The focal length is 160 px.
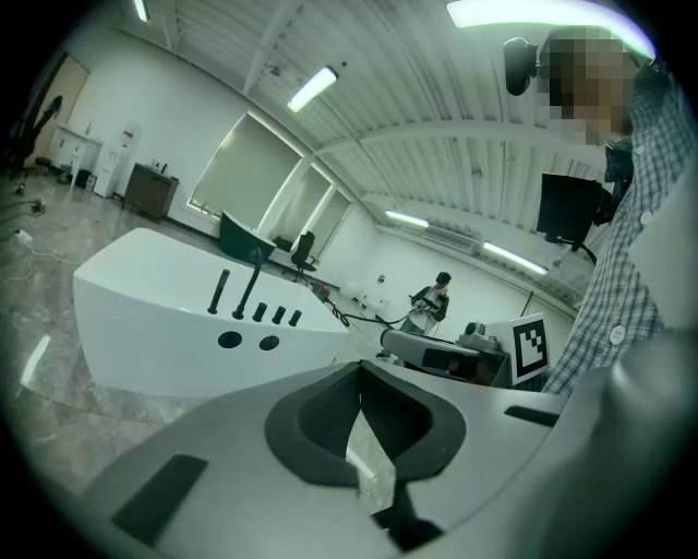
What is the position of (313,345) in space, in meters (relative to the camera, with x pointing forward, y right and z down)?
(1.041, -0.269, 0.461)

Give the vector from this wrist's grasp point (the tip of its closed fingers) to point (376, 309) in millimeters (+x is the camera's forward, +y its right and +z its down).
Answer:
(4392, 632, 858)

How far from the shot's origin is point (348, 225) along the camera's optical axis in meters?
4.96

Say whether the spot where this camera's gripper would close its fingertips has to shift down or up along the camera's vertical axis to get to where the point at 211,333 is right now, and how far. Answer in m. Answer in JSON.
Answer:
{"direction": "down", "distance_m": 0.191}

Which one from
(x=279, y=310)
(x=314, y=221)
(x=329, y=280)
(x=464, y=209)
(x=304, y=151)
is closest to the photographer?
(x=279, y=310)

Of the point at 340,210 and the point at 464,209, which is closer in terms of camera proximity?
the point at 464,209

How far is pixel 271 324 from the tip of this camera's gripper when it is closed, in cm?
80.4

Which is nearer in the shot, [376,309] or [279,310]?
[279,310]

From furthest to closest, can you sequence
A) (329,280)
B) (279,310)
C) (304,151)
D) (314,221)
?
(329,280) > (314,221) > (304,151) > (279,310)

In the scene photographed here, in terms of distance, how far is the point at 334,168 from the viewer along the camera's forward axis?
141.71 inches

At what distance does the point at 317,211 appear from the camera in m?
4.21

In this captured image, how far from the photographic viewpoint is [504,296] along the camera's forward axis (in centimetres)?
299.2

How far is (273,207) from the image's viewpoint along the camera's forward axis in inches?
138.03

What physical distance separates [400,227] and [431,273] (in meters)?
1.76

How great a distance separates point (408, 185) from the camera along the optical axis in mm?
3010

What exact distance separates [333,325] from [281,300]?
41.6cm

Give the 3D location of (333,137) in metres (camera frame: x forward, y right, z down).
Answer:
(2.712, -0.413, -2.801)

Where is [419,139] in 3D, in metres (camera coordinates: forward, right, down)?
(1.784, 0.896, -1.885)

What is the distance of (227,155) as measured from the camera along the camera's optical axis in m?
2.40

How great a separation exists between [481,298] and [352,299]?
3732 millimetres

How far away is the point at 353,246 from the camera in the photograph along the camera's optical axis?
5.39 metres

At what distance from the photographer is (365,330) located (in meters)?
3.52

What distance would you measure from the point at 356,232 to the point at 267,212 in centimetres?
272.0

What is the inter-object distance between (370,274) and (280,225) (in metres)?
3.16

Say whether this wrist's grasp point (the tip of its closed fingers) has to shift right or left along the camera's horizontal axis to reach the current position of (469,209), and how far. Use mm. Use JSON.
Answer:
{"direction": "right", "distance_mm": 2043}

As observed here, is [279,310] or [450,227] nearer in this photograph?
[279,310]

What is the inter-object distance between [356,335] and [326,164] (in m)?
3.88
